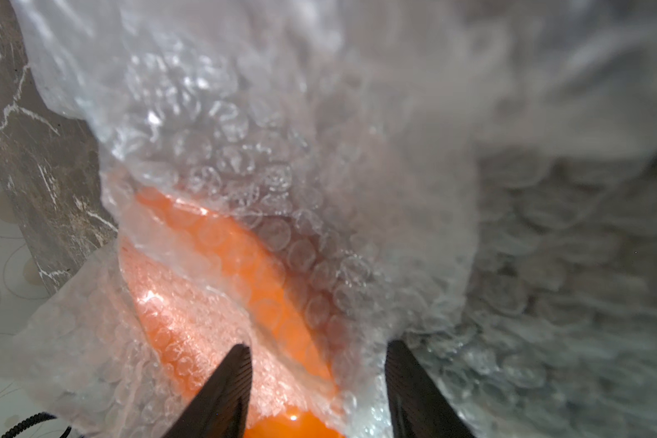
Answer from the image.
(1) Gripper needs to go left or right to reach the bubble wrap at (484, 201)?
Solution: right
